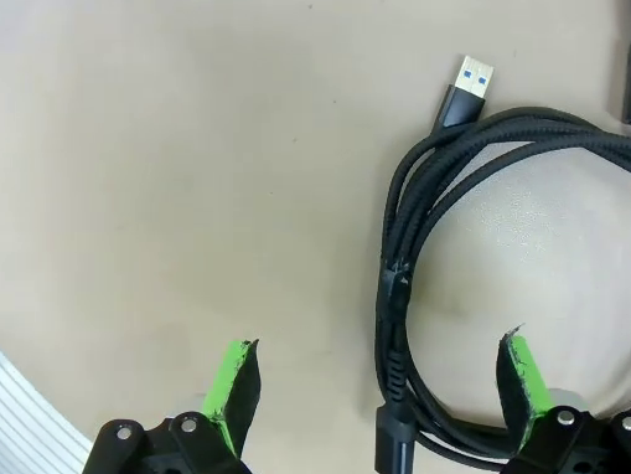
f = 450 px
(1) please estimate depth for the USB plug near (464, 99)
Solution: 154 millimeters.
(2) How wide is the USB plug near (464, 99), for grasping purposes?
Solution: 14 millimeters.
